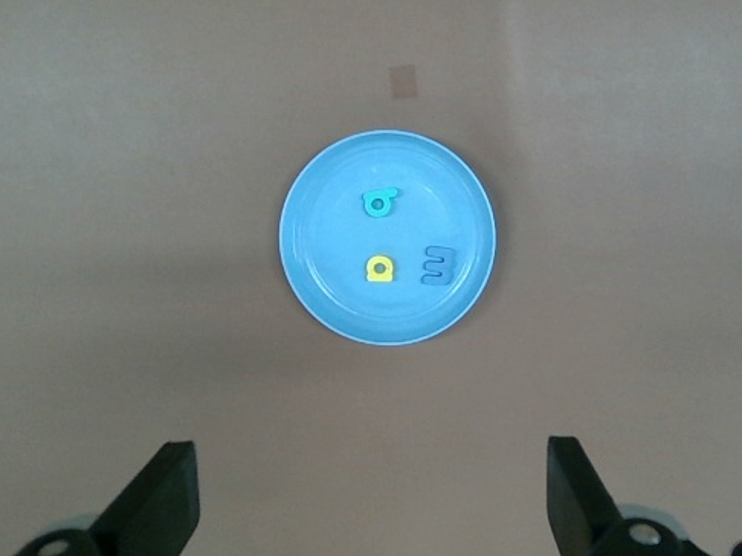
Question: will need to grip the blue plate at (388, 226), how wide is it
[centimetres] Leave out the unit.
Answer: 19.7

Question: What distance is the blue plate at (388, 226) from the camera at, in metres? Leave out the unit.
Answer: 0.559

